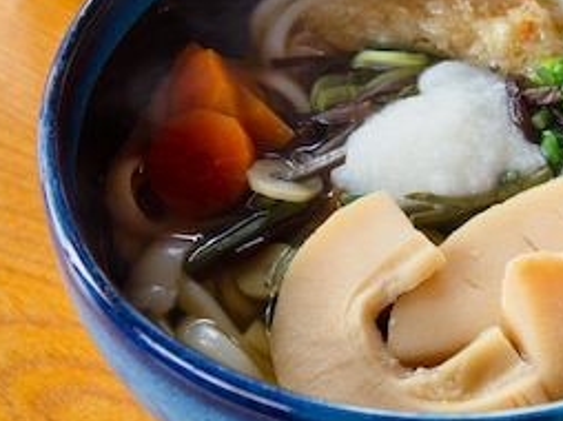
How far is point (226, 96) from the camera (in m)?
0.48
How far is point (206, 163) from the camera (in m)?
0.47
